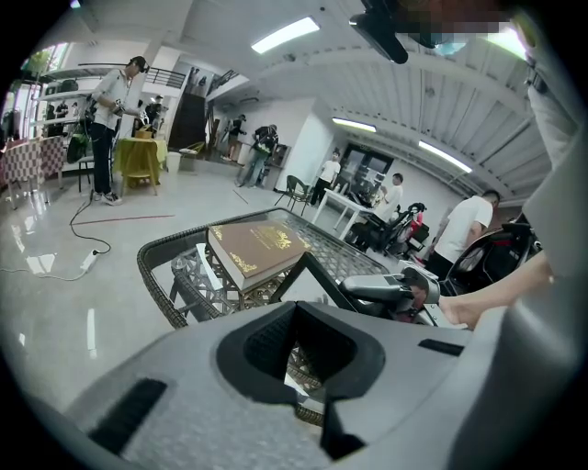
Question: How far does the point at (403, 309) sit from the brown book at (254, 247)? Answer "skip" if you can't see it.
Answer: 0.27 meters.

